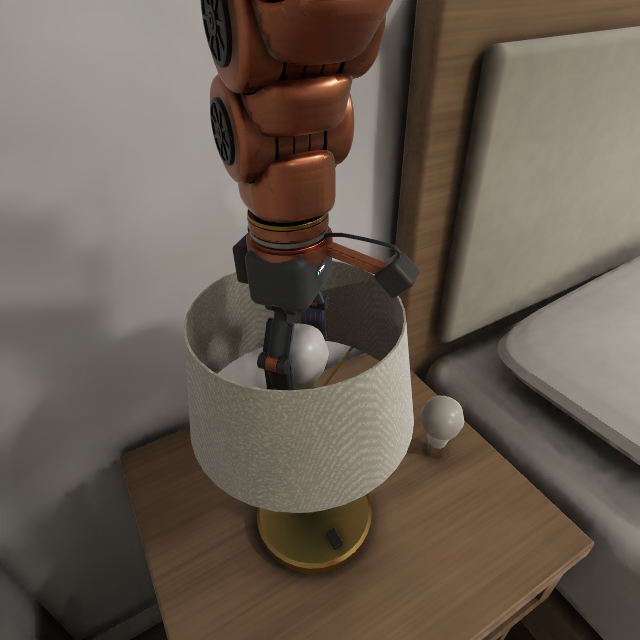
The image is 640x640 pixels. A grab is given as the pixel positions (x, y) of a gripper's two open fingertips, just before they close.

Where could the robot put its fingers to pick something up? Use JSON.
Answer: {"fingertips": [[412, 413], [470, 429]]}

